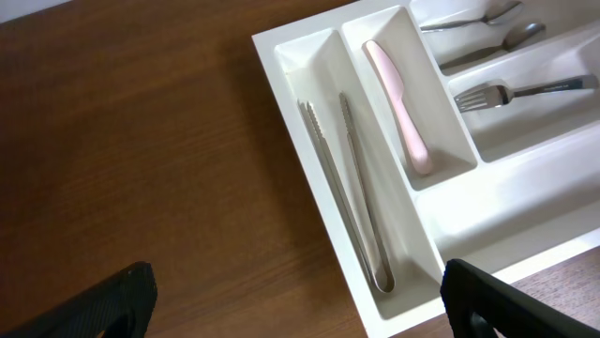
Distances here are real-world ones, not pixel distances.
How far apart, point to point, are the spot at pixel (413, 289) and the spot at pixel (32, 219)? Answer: 42.8 cm.
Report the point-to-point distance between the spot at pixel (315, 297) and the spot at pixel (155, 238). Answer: 19.1 cm.
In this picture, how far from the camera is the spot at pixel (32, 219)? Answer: 33.9 cm.
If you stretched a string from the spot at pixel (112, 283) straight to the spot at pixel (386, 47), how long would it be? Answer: 37.9 cm.
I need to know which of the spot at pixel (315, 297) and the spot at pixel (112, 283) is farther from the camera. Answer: The spot at pixel (315, 297).
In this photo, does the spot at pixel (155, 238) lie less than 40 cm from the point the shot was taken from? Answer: Yes.
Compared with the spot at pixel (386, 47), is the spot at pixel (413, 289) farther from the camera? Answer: No.
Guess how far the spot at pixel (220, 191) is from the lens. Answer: 35.1 cm.
